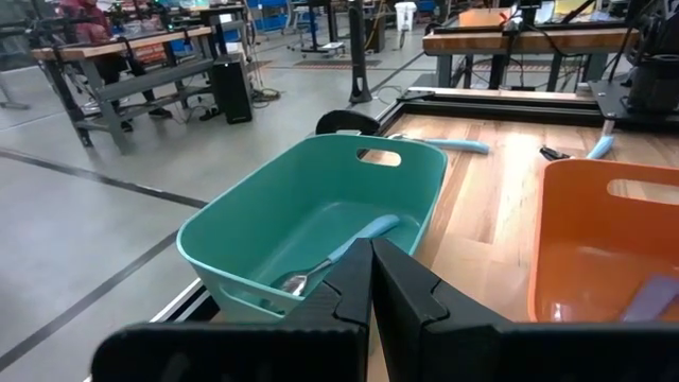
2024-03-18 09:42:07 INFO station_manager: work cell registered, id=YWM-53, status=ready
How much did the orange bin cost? The photo can't tell me what the orange bin cost.
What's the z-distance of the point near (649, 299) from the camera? about 0.23 metres
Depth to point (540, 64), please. about 3.50 metres
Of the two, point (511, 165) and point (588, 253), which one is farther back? point (511, 165)
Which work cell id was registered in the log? YWM-53
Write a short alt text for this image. Two plastic bins on a wooden table in a workshop, seen from behind a black gripper.
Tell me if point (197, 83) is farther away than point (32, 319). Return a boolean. true
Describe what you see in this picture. A black gripper is in front of a wooden work table holding a teal bin with a blue-handled spoon in it and an orange bin to the right, with more workbenches on a grey floor in the background.
